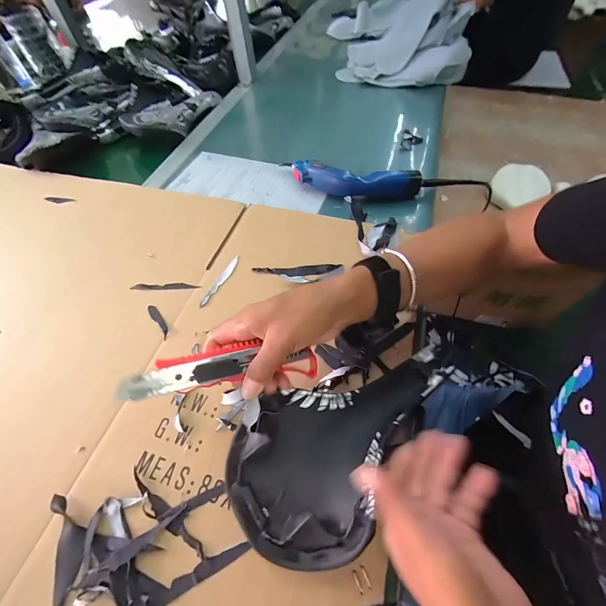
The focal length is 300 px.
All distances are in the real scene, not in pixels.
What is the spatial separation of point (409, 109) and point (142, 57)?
0.751 m

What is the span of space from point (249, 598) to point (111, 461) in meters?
0.178

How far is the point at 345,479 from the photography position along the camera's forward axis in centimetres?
26.3

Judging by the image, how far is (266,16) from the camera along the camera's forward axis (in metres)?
1.154

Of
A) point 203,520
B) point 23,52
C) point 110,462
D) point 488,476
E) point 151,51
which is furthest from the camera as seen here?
point 23,52

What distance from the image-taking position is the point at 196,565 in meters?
0.247

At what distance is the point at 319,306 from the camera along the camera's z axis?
0.236 metres

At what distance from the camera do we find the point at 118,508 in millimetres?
271

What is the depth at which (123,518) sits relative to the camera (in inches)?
10.47

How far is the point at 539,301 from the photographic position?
0.318 meters

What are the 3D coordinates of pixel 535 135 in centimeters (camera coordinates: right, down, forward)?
(74.4, -53.6, 95.1)

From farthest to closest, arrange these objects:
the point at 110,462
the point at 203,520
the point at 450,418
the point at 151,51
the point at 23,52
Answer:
the point at 23,52 > the point at 151,51 > the point at 450,418 > the point at 110,462 > the point at 203,520

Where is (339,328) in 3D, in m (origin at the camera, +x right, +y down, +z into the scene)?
(0.032, 0.022, 0.263)

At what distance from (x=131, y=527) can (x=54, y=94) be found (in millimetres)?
912

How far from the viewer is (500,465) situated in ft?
1.100

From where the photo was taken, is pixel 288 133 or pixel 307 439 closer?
pixel 307 439

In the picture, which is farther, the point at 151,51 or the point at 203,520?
the point at 151,51

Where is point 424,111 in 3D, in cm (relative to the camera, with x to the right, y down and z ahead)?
(38.0, -59.9, 93.1)

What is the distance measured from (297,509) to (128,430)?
197 millimetres

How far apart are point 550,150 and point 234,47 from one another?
984mm

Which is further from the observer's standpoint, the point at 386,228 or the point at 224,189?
the point at 224,189

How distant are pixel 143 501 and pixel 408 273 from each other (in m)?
0.320

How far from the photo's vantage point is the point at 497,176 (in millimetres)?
769
